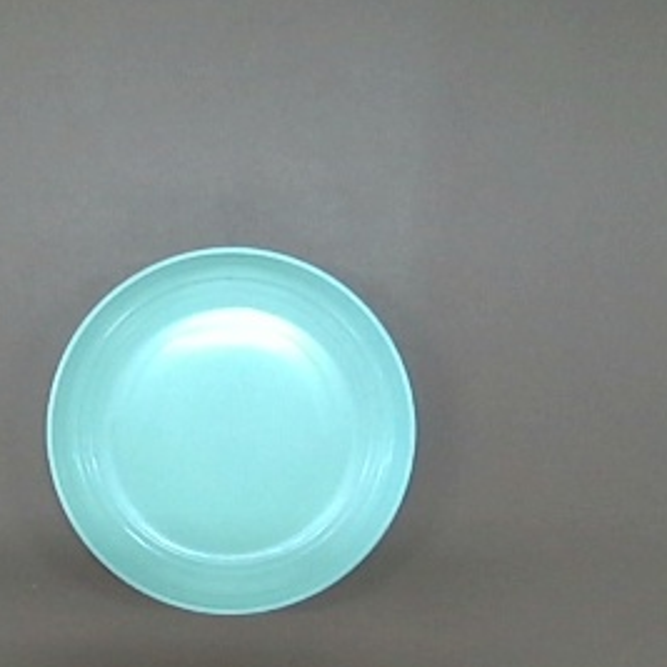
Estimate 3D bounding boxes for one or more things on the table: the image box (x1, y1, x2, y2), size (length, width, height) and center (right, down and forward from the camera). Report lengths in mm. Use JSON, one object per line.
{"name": "light green plate", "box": [47, 247, 415, 615], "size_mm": [193, 193, 21], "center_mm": [-56, 54, 530]}

